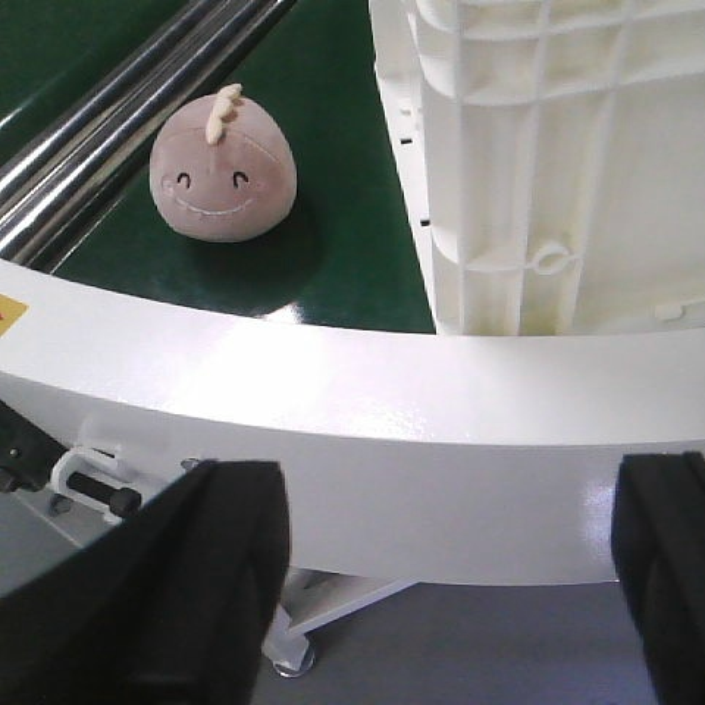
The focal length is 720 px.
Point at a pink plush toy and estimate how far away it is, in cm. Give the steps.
Pixel: (222, 168)
Edges: (191, 103), (249, 238)
Size in the image = sqrt((249 - 191)^2 + (238 - 103)^2) = 147 px
True size ≈ 8.1 cm
Distance = focal length * true size / size in the image = 720 * 8.1 / 147 = 39.7 cm
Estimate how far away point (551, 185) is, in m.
0.295
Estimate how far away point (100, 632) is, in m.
0.070
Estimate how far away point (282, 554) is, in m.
0.109
